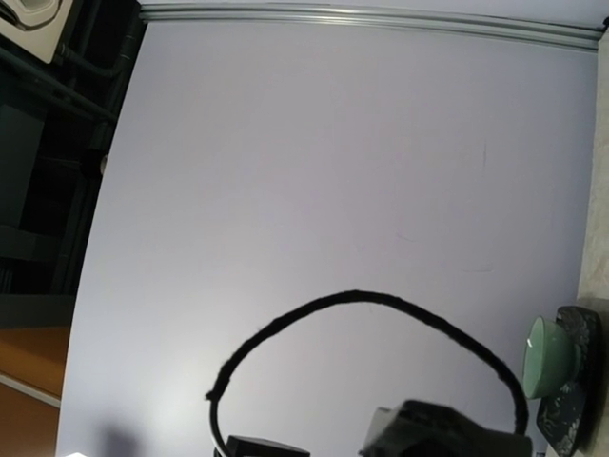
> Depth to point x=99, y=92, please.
104.4 inches.
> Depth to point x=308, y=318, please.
33.0 inches.
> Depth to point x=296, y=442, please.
31.9 inches.
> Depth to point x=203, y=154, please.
36.6 inches.
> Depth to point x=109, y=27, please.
102.5 inches.
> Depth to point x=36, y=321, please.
88.0 inches.
